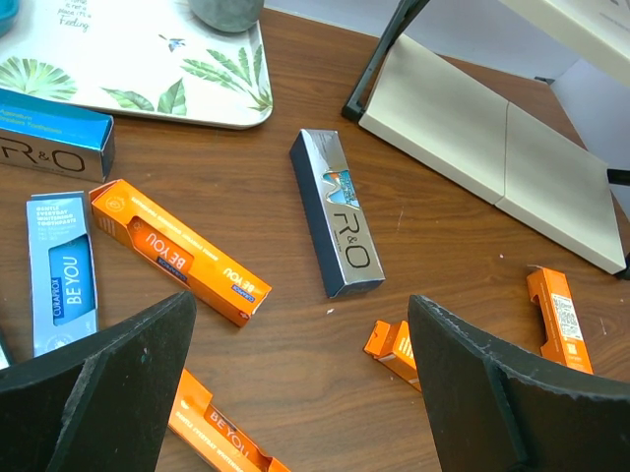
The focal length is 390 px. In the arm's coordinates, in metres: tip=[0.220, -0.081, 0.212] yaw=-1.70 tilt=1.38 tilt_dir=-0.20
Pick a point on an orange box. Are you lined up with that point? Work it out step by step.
Orange box: pixel (141, 225)
Going straight down, the gripper lands at: (219, 386)
Gap right in the image ~ -0.085 m
Gap up in the image ~ 0.119 m
Image right, in the arm's axes = (cos(yaw), sin(yaw)) = (cos(-1.70), sin(-1.70)) = (-0.129, -0.992)
Image up, in the arm's axes = (-sin(yaw), cos(yaw)) = (0.992, -0.129)
Move = gap right * image right + gap up * image up = -0.085 * (-0.129, -0.992) + 0.119 * (0.992, -0.129) = (0.129, 0.069) m
Target = tip + move = (0.220, -0.081) + (0.129, 0.069) = (0.349, -0.012) m
Length of the move = sqrt(0.129**2 + 0.069**2) = 0.146 m
Lined up (within 0.02 m)? 0.146 >= 0.02, so no
